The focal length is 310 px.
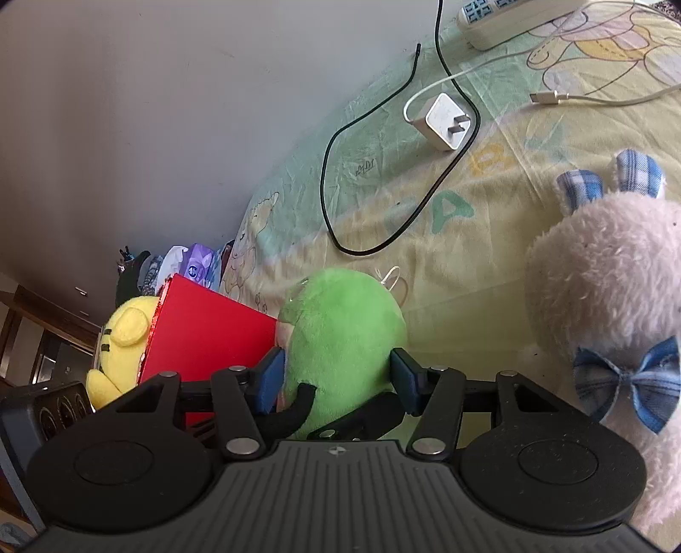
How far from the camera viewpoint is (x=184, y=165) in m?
0.628

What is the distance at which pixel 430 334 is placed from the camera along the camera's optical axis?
18.2 centimetres

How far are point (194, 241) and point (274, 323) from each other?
723 mm

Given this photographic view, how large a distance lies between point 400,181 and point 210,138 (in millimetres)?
470

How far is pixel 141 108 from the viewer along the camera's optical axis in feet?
1.604

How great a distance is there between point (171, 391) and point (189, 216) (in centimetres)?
81.7

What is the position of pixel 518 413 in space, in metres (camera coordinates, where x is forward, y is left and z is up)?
(0.062, -0.043, -0.032)

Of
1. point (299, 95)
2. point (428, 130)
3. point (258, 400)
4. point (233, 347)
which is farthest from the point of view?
point (299, 95)

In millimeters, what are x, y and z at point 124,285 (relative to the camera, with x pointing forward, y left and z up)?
(763, 612, -24)

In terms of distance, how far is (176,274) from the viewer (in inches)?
9.17

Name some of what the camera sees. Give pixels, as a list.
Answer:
- blue bow [653, 384]

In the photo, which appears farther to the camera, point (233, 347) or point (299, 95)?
point (299, 95)

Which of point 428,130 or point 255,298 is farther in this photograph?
point 255,298

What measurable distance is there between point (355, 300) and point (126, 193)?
857 mm

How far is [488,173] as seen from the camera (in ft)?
0.638

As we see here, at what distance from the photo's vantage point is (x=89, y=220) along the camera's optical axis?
82.5cm

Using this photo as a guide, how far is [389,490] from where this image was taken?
0.142ft

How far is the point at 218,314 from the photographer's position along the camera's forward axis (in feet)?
0.818
